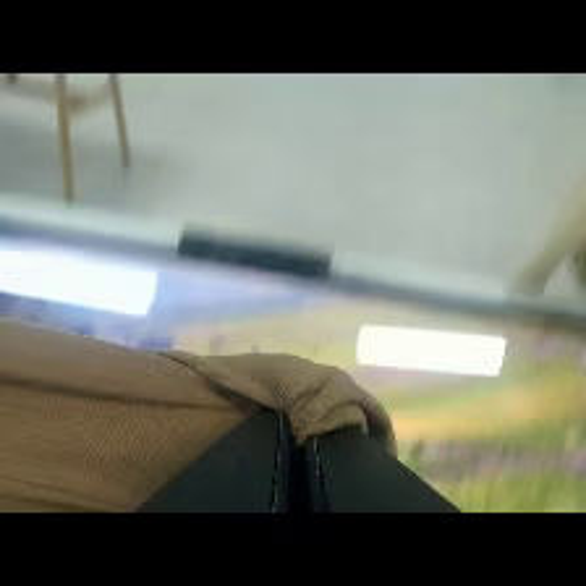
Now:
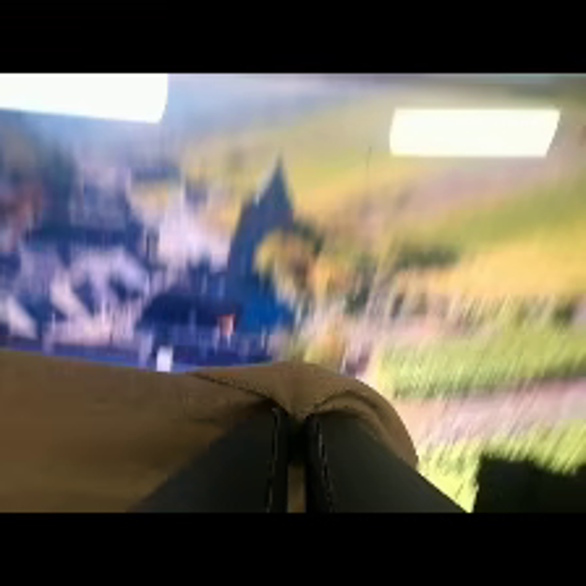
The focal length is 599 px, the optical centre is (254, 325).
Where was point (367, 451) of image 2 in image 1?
on the gripper
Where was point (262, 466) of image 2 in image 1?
on the gripper
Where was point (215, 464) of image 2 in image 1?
on the gripper
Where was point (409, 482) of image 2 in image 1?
on the gripper
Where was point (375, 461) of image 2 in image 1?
on the gripper
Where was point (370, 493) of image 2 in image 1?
on the gripper
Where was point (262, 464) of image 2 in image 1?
on the gripper
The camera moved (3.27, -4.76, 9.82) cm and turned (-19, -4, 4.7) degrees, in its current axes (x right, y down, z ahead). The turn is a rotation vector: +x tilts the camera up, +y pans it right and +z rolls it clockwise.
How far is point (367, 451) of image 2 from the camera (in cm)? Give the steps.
Match in image 1: it moves with the camera, so can't triangulate
Depth ≈ 12.8 cm
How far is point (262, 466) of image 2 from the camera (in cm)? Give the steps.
Match in image 1: it moves with the camera, so can't triangulate
Depth ≈ 12.4 cm
